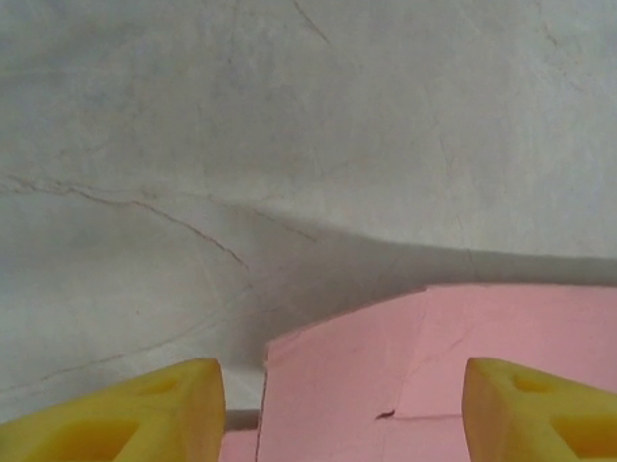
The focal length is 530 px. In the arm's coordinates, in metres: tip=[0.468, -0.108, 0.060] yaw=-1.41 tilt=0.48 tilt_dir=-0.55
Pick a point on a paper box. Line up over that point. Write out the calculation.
Paper box: pixel (563, 354)
Where the gripper would land: (292, 319)
Gap right in the picture ≈ 0.078 m
Gap up in the picture ≈ -0.019 m
Picture right, in the arm's axes = (cos(yaw), sin(yaw)) = (cos(-1.41), sin(-1.41)) = (0.160, -0.987)
Picture up, in the arm's axes = (-sin(yaw), cos(yaw)) = (0.987, 0.160)
Move = gap right × picture right + gap up × picture up = 0.078 × (0.160, -0.987) + (-0.019) × (0.987, 0.160) = (-0.006, -0.080) m
Target = tip + move = (0.468, -0.108) + (-0.006, -0.080) = (0.462, -0.188) m
Distance to move = √((-0.006)² + (-0.080)²) = 0.080 m
Lined up to begin with (within 0.02 m)? 0.080 ≥ 0.02, so no
